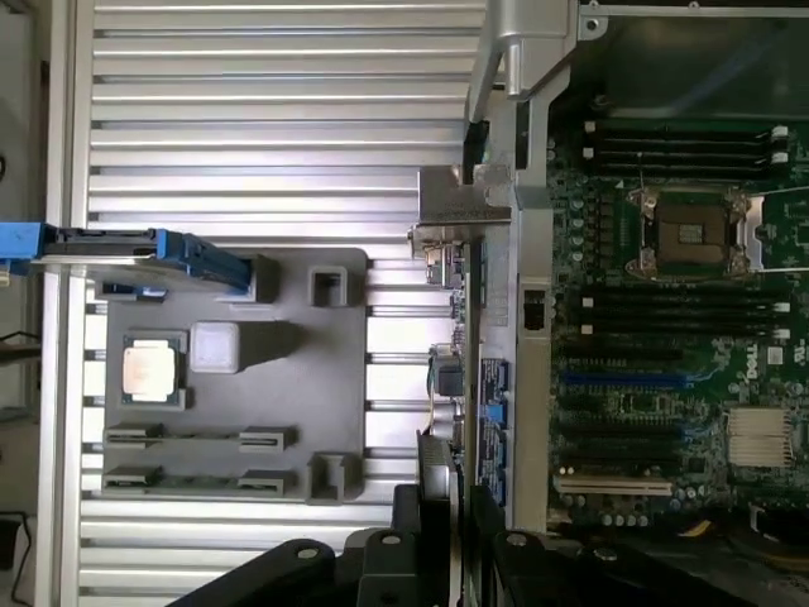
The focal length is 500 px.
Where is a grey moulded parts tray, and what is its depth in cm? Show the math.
Location: (268, 426)
Edge pixels: (107, 370), (365, 376)
Size in the image = √((365 − 107)² + (376 − 370)²) = 258 px
Physical size ≈ 21.9 cm
Distance from the camera = focal length × physical size / size in the image = 500 × 21.9 / 258 = 42.4 cm
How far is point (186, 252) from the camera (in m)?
0.272
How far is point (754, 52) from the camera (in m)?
0.295
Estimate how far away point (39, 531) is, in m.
0.420
